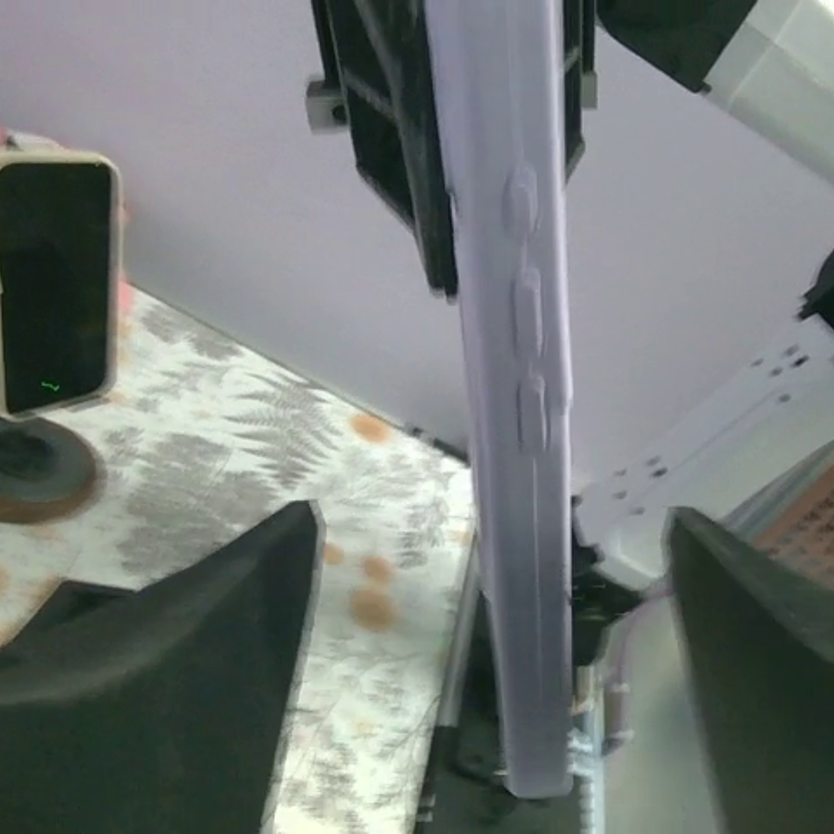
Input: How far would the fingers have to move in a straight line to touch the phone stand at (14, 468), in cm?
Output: I'd put it at 44.7 centimeters.
